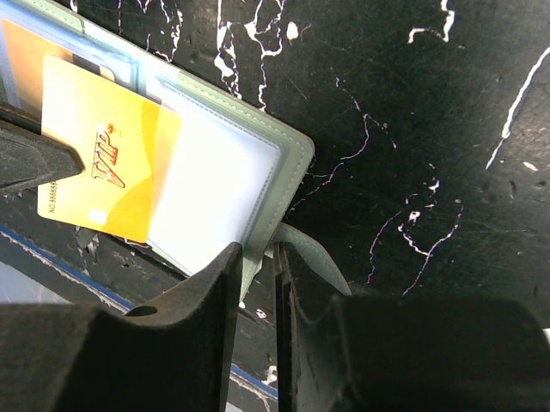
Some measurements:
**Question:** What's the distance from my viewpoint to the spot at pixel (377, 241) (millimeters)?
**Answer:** 130mm

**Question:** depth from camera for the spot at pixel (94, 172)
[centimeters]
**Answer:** 15.5cm

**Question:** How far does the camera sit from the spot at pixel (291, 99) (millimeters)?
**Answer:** 114mm

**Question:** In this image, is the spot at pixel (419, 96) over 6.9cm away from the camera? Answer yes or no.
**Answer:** Yes

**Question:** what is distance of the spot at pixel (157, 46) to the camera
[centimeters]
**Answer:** 12.4cm

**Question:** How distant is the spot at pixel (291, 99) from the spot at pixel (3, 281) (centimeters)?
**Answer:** 39.6cm

